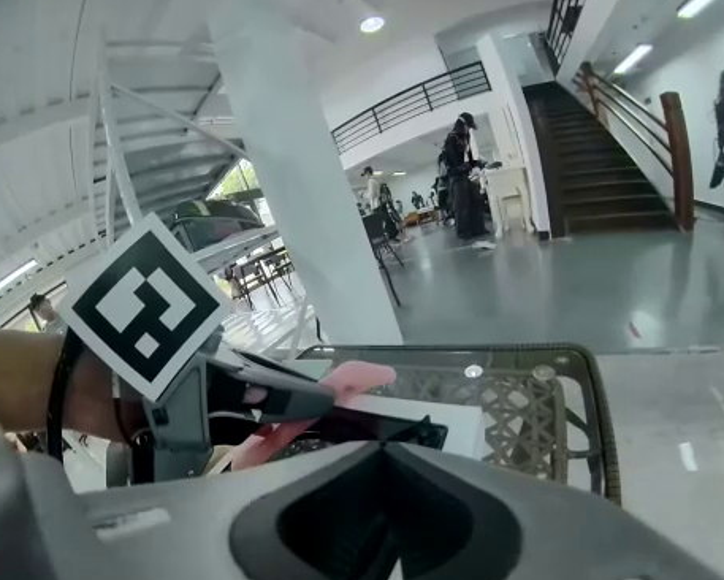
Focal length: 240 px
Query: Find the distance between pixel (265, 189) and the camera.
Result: 849 mm
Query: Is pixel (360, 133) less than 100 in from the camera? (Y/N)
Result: N
